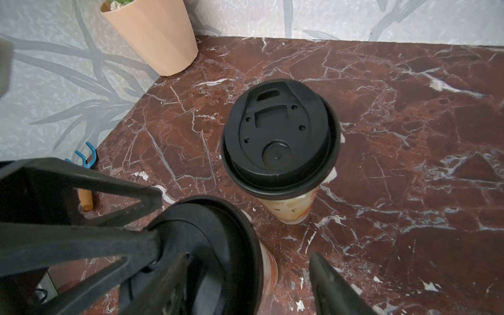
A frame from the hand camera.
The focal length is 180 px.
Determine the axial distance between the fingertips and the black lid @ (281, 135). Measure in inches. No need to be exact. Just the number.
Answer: 2
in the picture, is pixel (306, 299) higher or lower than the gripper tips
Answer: lower
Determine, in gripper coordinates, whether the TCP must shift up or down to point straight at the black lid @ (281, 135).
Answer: up
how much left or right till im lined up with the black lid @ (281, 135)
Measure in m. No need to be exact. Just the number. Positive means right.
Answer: 0.02
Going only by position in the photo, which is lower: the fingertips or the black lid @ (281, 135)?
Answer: the fingertips
